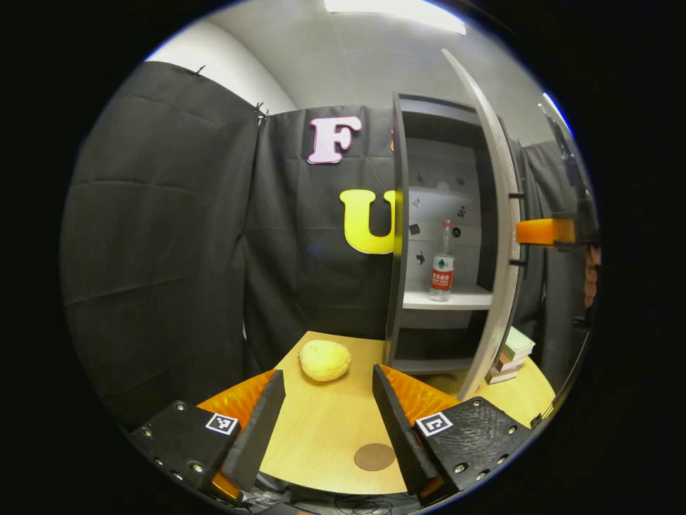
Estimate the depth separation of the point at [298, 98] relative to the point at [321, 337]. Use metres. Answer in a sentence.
With the point at [321, 337] set to zero depth, the point at [298, 98] sits at 0.828 metres.

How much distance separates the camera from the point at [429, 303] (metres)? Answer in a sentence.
The scene depth at the point at [429, 303] is 0.508 metres.

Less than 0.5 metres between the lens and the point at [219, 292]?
No

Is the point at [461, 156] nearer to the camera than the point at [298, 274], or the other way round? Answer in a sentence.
Of the two, the point at [298, 274] and the point at [461, 156], the one nearest the camera is the point at [461, 156].

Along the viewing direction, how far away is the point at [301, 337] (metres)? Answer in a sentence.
The point at [301, 337] is at a depth of 1.010 metres.

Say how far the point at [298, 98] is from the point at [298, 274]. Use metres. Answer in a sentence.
The real-world distance between the point at [298, 98] and the point at [298, 274] is approximately 2.186 metres.

